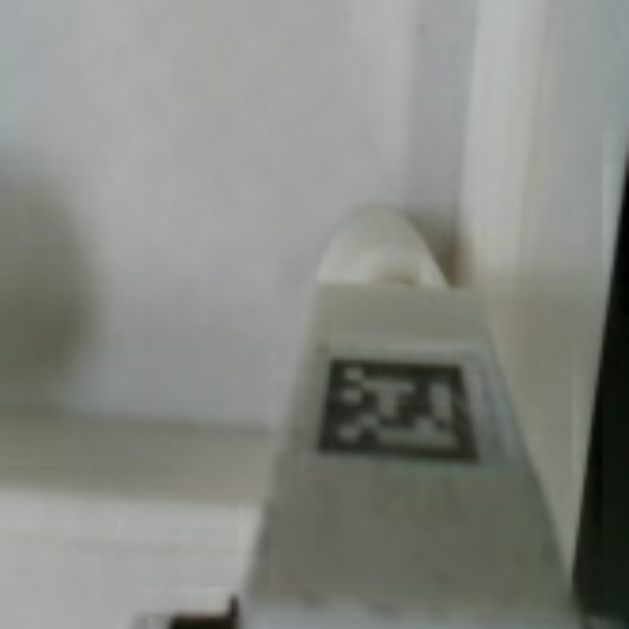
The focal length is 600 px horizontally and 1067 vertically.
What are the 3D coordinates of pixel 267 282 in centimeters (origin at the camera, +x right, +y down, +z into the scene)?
(-1.2, -0.5, 15.1)

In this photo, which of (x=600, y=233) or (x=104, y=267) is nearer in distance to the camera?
(x=600, y=233)

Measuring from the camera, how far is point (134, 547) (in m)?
0.13

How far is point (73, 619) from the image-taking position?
13.5 centimetres

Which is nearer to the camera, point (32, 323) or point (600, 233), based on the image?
point (600, 233)

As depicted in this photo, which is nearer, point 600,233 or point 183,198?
point 600,233

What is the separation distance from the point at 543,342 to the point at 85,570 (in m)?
0.10

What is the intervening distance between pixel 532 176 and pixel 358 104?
0.04 meters

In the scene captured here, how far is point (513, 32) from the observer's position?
121 millimetres

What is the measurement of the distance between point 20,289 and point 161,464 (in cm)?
4.3

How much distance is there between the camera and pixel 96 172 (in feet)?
0.48

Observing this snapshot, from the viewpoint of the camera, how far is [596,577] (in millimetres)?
166

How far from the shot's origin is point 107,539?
0.13 metres

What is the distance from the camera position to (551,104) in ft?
0.40

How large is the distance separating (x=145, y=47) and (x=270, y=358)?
2.02 inches

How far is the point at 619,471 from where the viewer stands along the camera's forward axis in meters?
0.16

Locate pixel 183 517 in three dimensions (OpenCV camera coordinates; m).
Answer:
(-0.029, 0.025, 0.132)

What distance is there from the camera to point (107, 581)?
0.438 feet

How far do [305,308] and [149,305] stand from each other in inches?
1.52

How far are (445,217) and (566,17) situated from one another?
0.04 m

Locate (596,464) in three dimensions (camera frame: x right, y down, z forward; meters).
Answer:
(0.077, 0.023, 0.161)
